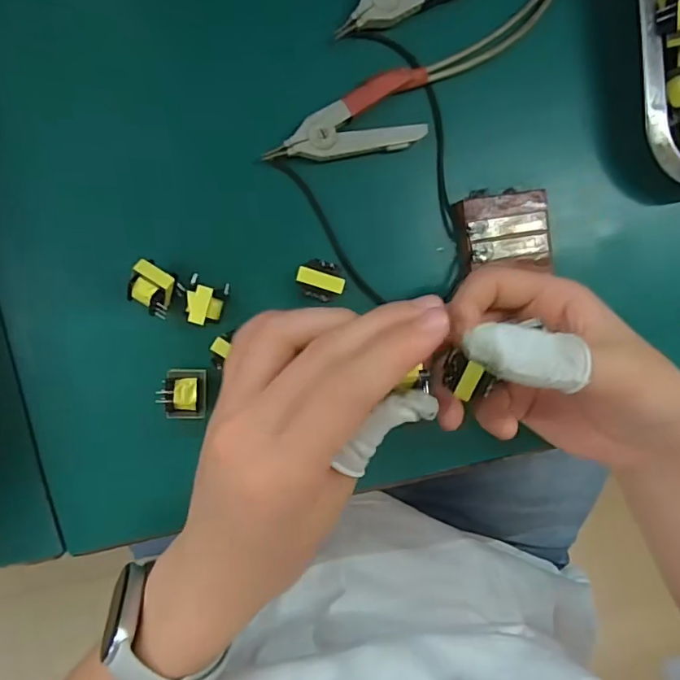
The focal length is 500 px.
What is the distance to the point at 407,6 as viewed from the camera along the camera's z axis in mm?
260

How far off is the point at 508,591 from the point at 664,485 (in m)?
0.21

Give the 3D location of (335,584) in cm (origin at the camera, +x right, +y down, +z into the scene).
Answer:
(-0.3, 18.4, 37.6)

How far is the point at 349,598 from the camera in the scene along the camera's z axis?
37.0 cm

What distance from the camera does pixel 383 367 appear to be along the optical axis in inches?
6.61

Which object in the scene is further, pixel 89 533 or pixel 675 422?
pixel 89 533

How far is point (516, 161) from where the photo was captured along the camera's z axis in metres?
0.29

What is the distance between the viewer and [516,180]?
0.29 metres

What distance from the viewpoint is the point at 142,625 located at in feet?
0.74

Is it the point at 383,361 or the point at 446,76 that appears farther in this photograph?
the point at 446,76

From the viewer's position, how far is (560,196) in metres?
0.29

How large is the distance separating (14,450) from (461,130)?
0.30 meters

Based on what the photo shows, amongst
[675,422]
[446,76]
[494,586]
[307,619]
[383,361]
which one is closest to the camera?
[383,361]

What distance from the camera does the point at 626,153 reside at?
29.5 cm

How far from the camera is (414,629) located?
1.195ft

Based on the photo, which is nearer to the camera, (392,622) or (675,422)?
(675,422)

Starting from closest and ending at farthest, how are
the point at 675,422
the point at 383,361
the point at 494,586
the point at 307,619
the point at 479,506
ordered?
the point at 383,361 → the point at 675,422 → the point at 307,619 → the point at 494,586 → the point at 479,506

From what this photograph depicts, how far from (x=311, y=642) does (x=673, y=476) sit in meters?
0.26

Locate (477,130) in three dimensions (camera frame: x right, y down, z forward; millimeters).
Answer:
(78, -119, 284)

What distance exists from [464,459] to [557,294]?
0.392ft

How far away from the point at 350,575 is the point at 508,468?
0.17 meters

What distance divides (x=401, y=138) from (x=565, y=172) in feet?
0.34

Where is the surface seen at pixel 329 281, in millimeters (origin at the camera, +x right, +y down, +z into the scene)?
(-5, -31, 261)
